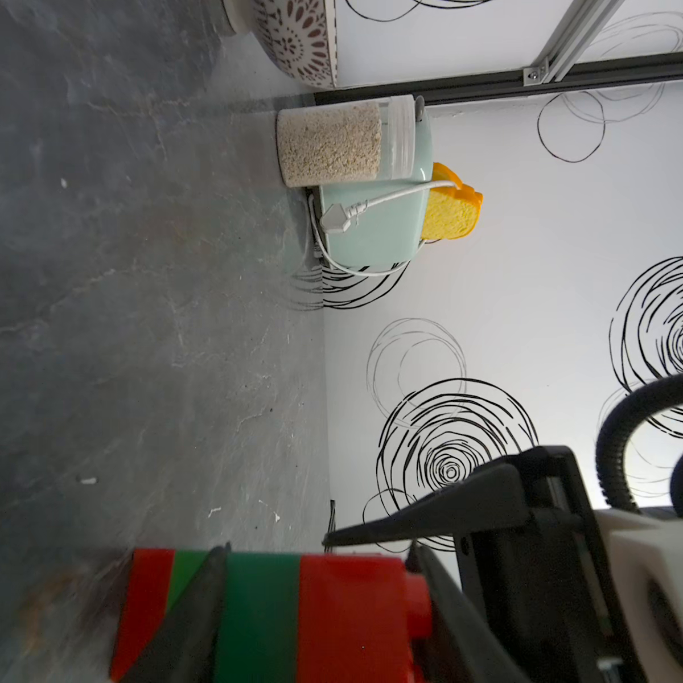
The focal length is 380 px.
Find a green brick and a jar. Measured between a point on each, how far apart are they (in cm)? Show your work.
Green brick: at (258, 634), depth ≈ 7.5 cm
Jar: at (352, 140), depth ≈ 33.7 cm
Offset in the image plane ≈ 22.7 cm
Depth offset = 33.7 − 7.5 = 26.2 cm
Distance = √(offset in the image plane² + depth offset²) = √(22.7² + 26.2²) = 34.7 cm
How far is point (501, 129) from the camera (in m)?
0.701
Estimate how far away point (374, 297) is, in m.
0.740
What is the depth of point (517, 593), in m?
0.152
